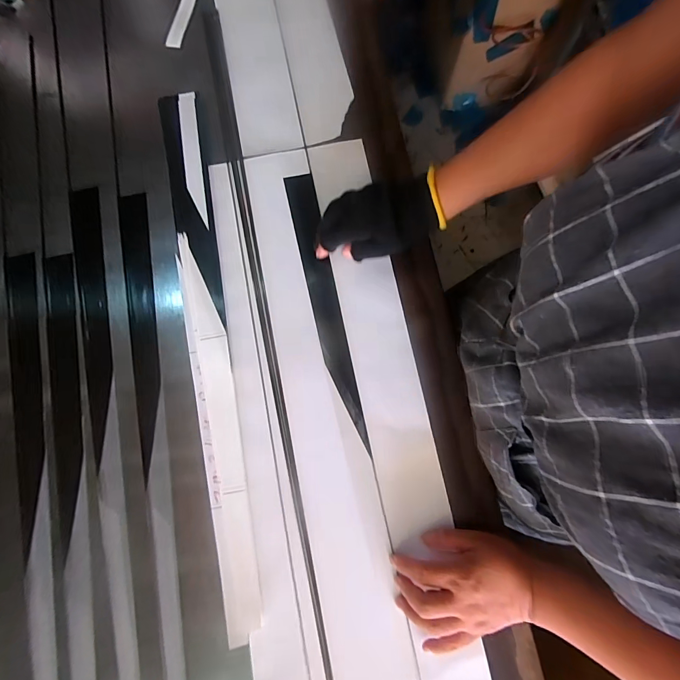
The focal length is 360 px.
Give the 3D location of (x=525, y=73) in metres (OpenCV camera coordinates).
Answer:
(0.622, -0.891, 1.222)

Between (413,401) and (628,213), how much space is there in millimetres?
303

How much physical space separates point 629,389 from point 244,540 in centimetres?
39.8

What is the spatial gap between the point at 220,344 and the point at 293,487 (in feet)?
0.66

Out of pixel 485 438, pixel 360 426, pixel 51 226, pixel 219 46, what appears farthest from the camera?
pixel 219 46

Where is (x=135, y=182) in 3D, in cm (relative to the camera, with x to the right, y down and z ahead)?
(-28.1, -21.6, 50.2)

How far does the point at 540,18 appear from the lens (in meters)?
1.08

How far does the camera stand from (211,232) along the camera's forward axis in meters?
0.49

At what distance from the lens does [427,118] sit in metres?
1.41

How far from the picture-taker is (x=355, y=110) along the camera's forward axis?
0.53 meters

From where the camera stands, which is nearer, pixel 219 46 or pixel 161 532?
pixel 161 532

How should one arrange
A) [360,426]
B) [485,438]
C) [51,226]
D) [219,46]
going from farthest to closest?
[219,46] → [51,226] → [360,426] → [485,438]

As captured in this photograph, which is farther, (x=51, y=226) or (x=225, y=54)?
(x=225, y=54)

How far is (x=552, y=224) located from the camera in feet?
0.73

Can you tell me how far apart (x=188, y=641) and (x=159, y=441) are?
0.22m

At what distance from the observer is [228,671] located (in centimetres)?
39.7

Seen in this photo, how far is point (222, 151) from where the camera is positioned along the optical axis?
0.52 metres

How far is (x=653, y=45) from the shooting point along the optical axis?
0.770ft

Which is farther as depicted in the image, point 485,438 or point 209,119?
point 209,119

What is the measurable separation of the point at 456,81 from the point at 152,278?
4.558 ft

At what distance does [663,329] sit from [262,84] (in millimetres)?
619

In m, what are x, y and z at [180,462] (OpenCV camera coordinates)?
(-0.189, 0.146, 0.434)

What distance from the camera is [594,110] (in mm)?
282
